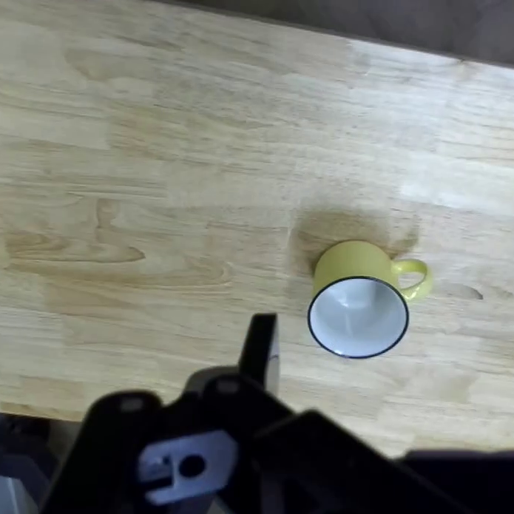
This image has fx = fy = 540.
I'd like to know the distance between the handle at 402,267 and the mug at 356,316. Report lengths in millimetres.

Close to 70 mm.

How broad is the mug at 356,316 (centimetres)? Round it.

Looks like 10 cm.

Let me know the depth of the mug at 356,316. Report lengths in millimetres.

It's 565 mm away.

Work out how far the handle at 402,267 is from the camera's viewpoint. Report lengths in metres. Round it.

Its depth is about 0.55 m.

